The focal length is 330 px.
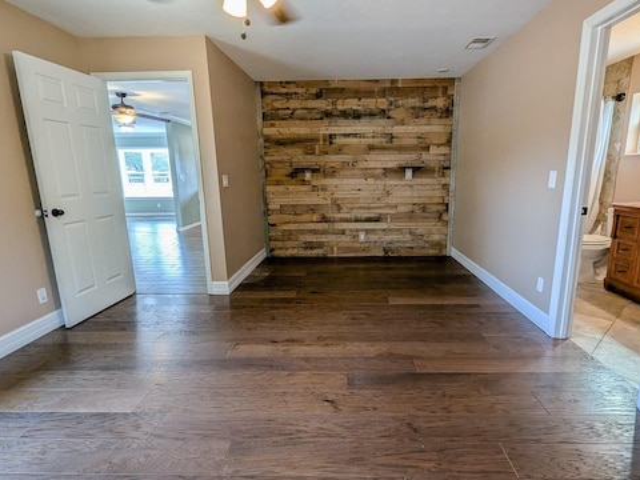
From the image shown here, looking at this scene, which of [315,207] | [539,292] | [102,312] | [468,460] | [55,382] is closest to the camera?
[468,460]

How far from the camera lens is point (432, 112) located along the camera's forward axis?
442 cm

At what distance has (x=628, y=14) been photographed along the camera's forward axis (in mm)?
1743

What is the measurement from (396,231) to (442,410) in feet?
10.8

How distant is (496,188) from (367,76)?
2.21 m

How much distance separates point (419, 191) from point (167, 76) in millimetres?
3306

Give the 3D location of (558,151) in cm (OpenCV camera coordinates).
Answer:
(174, -65, 230)

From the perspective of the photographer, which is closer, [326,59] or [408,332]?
[408,332]

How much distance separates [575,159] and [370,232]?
289 cm

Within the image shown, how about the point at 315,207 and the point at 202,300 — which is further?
the point at 315,207

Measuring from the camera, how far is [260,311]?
3.04 m

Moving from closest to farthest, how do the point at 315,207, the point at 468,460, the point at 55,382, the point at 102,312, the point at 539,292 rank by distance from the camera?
the point at 468,460, the point at 55,382, the point at 539,292, the point at 102,312, the point at 315,207

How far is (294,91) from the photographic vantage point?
4520 millimetres

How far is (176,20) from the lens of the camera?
270 centimetres

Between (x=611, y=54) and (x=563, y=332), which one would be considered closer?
(x=563, y=332)

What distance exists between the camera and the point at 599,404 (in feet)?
5.48

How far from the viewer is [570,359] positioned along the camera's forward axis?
81.8 inches

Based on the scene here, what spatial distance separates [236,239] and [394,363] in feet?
7.71

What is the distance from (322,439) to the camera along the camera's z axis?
5.08 ft

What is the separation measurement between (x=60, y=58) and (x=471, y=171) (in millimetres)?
4237

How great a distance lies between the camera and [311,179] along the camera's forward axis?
4.74 meters

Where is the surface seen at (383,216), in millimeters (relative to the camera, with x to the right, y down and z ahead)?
(943, -342, 4748)

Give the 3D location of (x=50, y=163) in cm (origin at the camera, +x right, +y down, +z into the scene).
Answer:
(-202, -58, 261)
